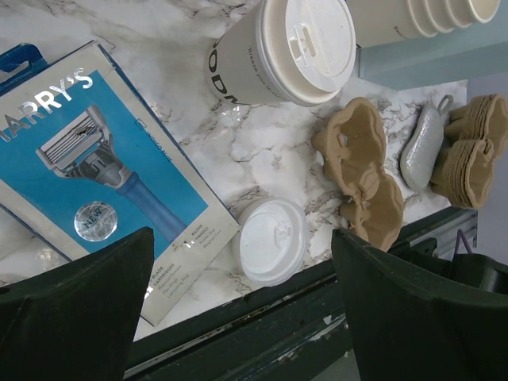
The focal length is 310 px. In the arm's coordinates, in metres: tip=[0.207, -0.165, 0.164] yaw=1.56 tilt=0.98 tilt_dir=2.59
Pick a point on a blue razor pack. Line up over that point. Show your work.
Blue razor pack: pixel (96, 167)
Going straight down, the gripper lands at: (154, 208)
Error right in the image ~ -0.040 m
Error up in the image ~ 0.033 m
Image right, in the arm's axes = (cos(yaw), sin(yaw)) = (cos(1.56), sin(1.56)) = (0.011, 1.000)
Image up, in the arm's axes = (-sin(yaw), cos(yaw)) = (-1.000, 0.011)
Move = error right * image right + error up * image up = -0.040 * (0.011, 1.000) + 0.033 * (-1.000, 0.011) = (-0.033, -0.040) m
New position = tip + move = (0.207, -0.165) + (-0.033, -0.040) = (0.174, -0.205) m
Distance to move = sqrt((-0.033)**2 + (-0.040)**2) = 0.052 m
Lined up already (within 0.02 m)? 0.052 >= 0.02, so no
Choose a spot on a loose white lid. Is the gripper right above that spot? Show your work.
Loose white lid: pixel (274, 240)
Going straight down, the gripper lands at: (154, 208)
Error right in the image ~ 0.134 m
Error up in the image ~ -0.047 m
Image right, in the arm's axes = (cos(yaw), sin(yaw)) = (cos(1.56), sin(1.56)) = (0.011, 1.000)
Image up, in the arm's axes = (-sin(yaw), cos(yaw)) = (-1.000, 0.011)
Move = error right * image right + error up * image up = 0.134 * (0.011, 1.000) + (-0.047) * (-1.000, 0.011) = (0.048, 0.133) m
New position = tip + move = (0.207, -0.165) + (0.048, 0.133) = (0.255, -0.032) m
Distance to move = sqrt(0.048**2 + 0.133**2) = 0.141 m
Lined up (within 0.02 m)? 0.141 >= 0.02, so no
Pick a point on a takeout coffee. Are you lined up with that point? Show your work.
Takeout coffee: pixel (286, 51)
Going straight down, the gripper lands at: (154, 208)
Error right in the image ~ 0.055 m
Error up in the image ~ 0.105 m
Image right, in the arm's axes = (cos(yaw), sin(yaw)) = (cos(1.56), sin(1.56)) = (0.011, 1.000)
Image up, in the arm's axes = (-sin(yaw), cos(yaw)) = (-1.000, 0.011)
Move = error right * image right + error up * image up = 0.055 * (0.011, 1.000) + 0.105 * (-1.000, 0.011) = (-0.104, 0.056) m
New position = tip + move = (0.207, -0.165) + (-0.104, 0.056) = (0.103, -0.109) m
Distance to move = sqrt((-0.104)**2 + 0.056**2) = 0.118 m
Lined up (within 0.02 m)? 0.118 >= 0.02, so no
